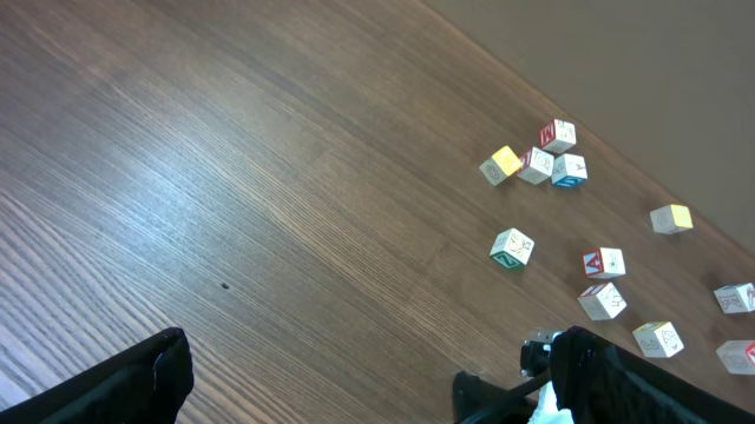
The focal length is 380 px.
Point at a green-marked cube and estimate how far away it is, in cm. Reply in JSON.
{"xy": [513, 249], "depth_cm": 40.1}
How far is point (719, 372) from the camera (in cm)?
45.9
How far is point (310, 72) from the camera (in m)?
0.44
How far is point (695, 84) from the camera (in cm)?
43.1
